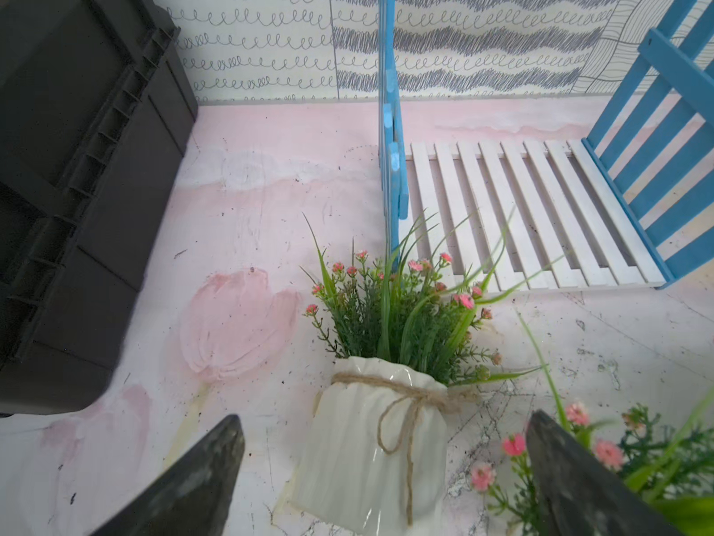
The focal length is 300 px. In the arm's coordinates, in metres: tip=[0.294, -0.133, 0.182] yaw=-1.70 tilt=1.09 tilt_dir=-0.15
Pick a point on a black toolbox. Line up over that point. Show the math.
Black toolbox: pixel (80, 106)
Where the gripper would land: (380, 457)
Offset right in the picture ≈ -0.245 m
Offset up in the picture ≈ 0.220 m
Picture right, in the arm's axes = (cos(yaw), sin(yaw)) = (cos(-1.70), sin(-1.70)) = (-0.129, -0.992)
Picture up, in the arm's axes = (-sin(yaw), cos(yaw)) = (0.992, -0.129)
Move = offset right × picture right + offset up × picture up = -0.245 × (-0.129, -0.992) + 0.220 × (0.992, -0.129) = (0.250, 0.215) m
Target = tip + move = (0.294, -0.133) + (0.250, 0.215) = (0.544, 0.082) m
Distance to move = √(0.250² + 0.215²) = 0.330 m
Lined up already (within 0.02 m)? 0.330 ≥ 0.02, so no
